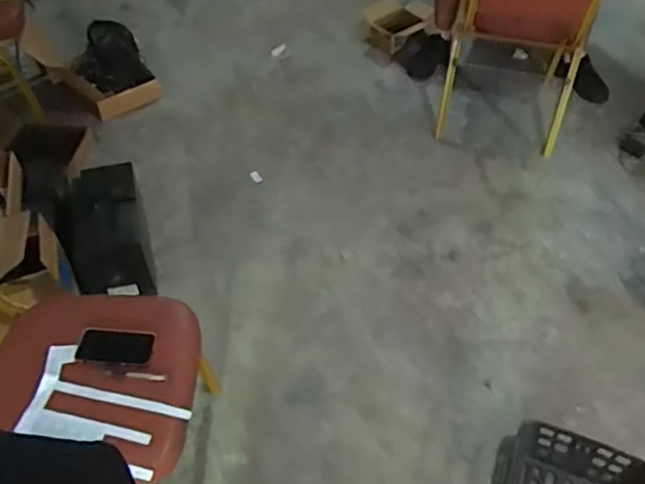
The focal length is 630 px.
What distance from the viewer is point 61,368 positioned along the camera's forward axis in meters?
1.19

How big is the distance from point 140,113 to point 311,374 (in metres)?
1.16

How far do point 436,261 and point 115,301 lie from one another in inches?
39.03

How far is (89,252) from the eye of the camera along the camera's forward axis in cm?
175.4

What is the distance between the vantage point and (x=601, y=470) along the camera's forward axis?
1473mm

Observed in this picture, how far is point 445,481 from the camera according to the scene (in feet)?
5.05

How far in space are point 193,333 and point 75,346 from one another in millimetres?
229

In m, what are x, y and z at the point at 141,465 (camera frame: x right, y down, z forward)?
(-0.310, 0.383, 1.091)

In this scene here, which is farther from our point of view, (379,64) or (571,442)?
(379,64)

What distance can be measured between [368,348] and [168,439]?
0.73m

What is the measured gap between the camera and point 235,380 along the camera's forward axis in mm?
1675

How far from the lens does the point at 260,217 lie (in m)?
1.87

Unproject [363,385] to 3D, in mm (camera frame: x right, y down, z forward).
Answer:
(110, 384, 1692)

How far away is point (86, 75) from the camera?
2.26 metres

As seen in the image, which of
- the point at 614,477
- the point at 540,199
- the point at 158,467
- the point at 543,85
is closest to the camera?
the point at 158,467

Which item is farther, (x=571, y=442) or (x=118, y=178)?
(x=118, y=178)

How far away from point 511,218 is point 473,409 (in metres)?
0.72

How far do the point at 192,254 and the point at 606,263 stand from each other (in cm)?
127.2

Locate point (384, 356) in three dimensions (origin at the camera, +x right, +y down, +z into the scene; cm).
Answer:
(16.8, 31.2, 172.8)

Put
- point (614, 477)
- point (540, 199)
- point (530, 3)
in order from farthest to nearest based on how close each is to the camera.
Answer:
1. point (540, 199)
2. point (530, 3)
3. point (614, 477)

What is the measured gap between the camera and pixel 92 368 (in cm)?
120.4

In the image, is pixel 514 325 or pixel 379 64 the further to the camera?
pixel 379 64

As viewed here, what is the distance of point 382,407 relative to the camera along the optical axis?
1658 mm
